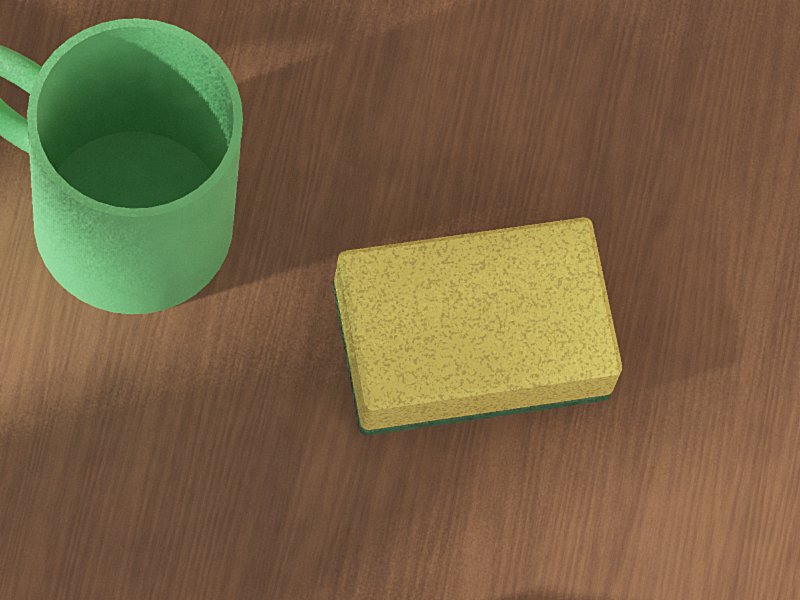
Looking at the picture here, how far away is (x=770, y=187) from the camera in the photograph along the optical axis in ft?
4.164

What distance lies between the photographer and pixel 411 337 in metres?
1.204

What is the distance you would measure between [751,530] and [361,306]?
0.526 ft

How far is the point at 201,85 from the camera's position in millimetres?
1191

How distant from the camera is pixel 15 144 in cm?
122.8

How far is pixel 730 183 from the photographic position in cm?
126.9

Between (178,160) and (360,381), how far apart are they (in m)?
0.115

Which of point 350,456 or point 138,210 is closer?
point 138,210

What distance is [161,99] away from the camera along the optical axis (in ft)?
4.008

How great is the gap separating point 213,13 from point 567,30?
0.132 m

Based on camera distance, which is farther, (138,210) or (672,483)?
(672,483)

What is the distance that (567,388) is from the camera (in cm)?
121.3

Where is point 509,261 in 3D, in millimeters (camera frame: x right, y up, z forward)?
(39, 14, 1217)

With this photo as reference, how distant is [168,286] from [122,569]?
0.100m

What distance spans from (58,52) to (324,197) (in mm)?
136

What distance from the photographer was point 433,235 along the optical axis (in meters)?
1.253

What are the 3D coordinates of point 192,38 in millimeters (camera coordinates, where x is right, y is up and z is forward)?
(-70, 88, 1166)

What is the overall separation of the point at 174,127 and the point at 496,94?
12.2 cm

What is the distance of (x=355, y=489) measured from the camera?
121.8cm

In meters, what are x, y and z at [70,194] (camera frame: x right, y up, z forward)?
(-0.109, 0.035, 1.144)
